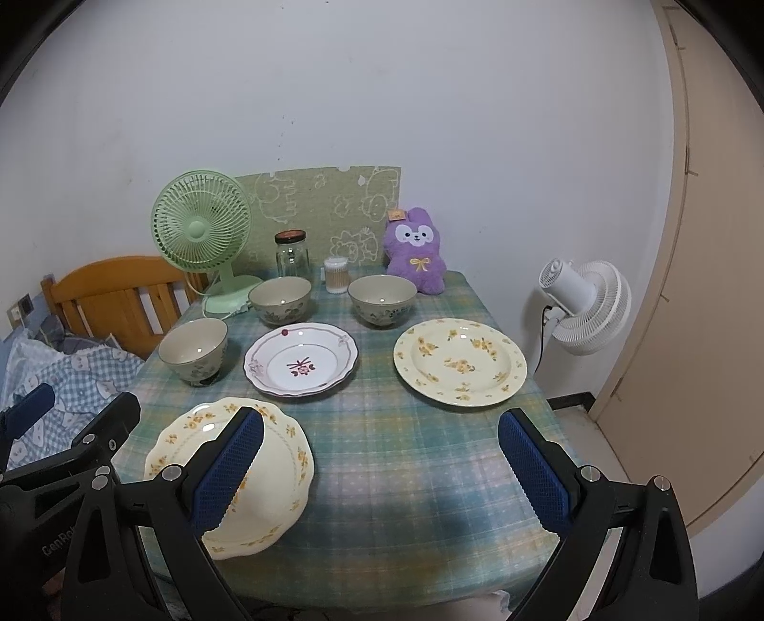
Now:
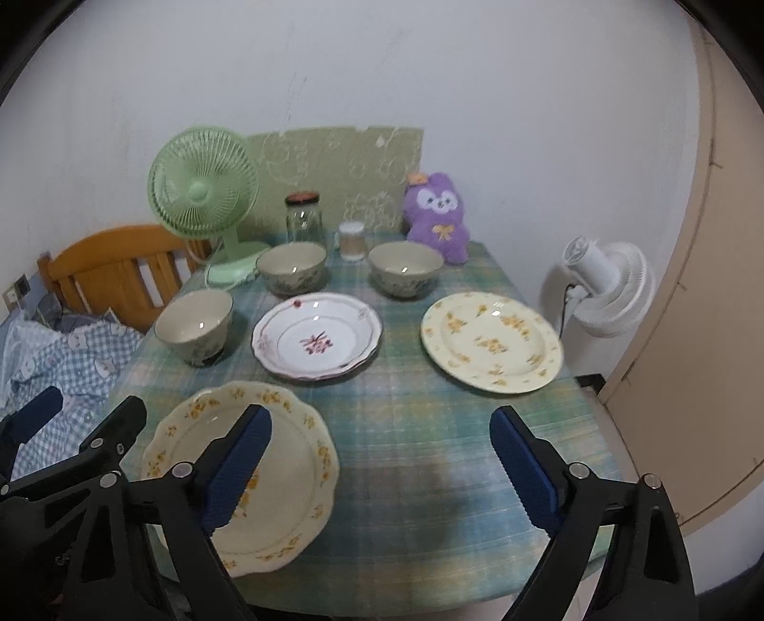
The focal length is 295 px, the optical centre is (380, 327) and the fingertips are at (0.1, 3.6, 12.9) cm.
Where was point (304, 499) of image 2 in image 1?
[284, 496]
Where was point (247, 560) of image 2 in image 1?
[232, 546]
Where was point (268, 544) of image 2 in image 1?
[251, 533]
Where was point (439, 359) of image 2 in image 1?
[408, 379]
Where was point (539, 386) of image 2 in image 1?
[501, 399]
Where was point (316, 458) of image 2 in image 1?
[296, 461]
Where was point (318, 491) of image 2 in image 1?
[296, 489]
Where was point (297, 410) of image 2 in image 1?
[281, 422]
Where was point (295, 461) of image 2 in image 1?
[277, 463]
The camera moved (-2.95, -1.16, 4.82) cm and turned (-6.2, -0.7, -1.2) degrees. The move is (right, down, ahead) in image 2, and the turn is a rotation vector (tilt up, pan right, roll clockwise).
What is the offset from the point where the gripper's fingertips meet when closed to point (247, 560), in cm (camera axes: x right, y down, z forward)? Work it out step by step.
Match in image 1: (232, 546)
Lens distortion: too large to triangulate
Depth by eye ≈ 16.7 cm
Right of the camera ≈ -10.9 cm
Down from the camera ≈ 19.2 cm
Offset = (right, down, depth) − fingertips = (-10.9, 19.2, 16.7) − (0.1, 3.6, 12.9) = (-11.0, 15.6, 3.8) cm
Would the fingertips close on that exact spot? no
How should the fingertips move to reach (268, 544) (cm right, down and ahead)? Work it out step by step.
Match in image 1: (251, 533)
Lens distortion: large, but it has little effect on this depth
Corrected for the turn = (251, 533) rotated by (6.2, 0.7, 1.2) degrees = (260, 485)
Shift in y = 485 − 544 = -59 px
Pixels from centre = 485 − 327 = 158 px
Depth = (focal length × move down − pixels from centre × move ahead) / shift = (295 × (-1.16) − 158 × 4.82) / (-59) = (-342.2 − 761.56) / (-59) = -1103.76 / (-59) = 18.7 cm
Right of the camera ≈ -9.6 cm
Down from the camera ≈ 18.5 cm
Offset = (right, down, depth) − fingertips = (-9.6, 18.5, 18.7) − (0.1, 3.6, 12.9) = (-9.7, 14.9, 5.8) cm
Would the fingertips close on that exact spot? no
